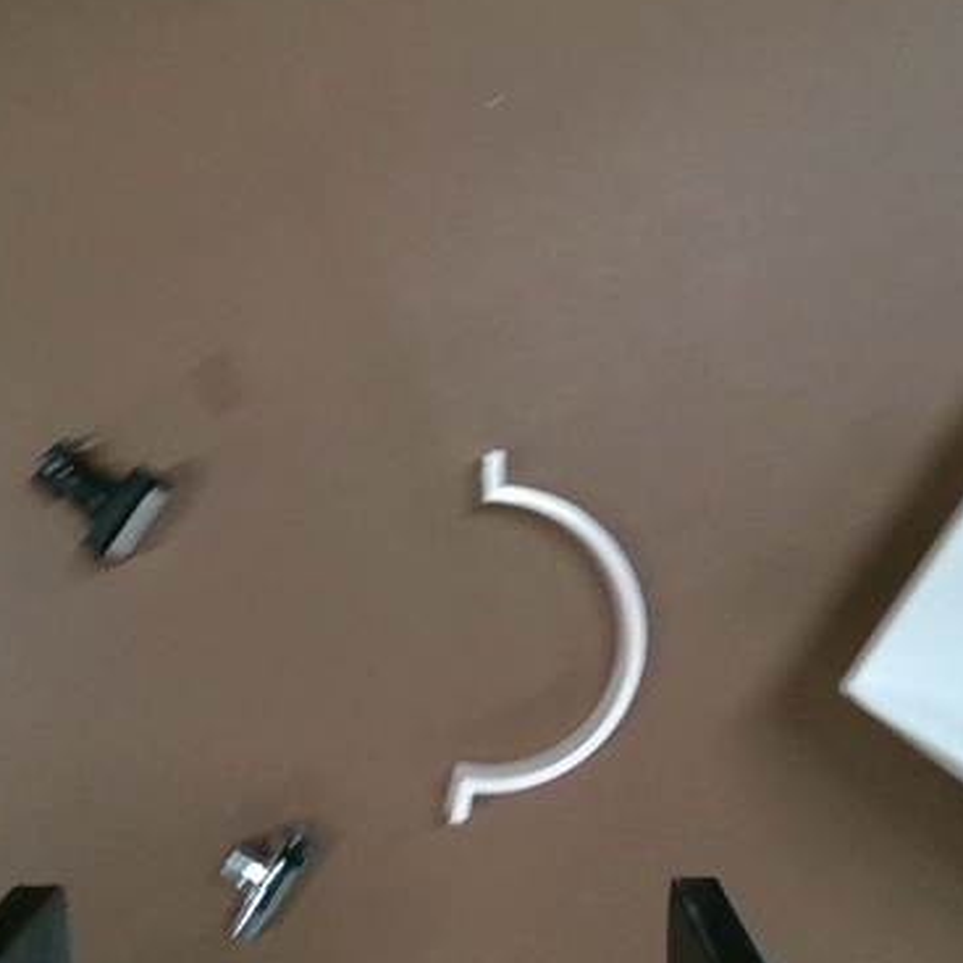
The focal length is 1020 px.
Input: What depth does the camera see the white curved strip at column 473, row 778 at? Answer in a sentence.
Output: I'd say 53.7 centimetres.
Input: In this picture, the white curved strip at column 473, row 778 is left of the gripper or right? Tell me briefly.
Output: Right, no doubt.
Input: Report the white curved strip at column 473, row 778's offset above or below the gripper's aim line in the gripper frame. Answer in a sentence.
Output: Move the gripper 10.6 centimetres down.
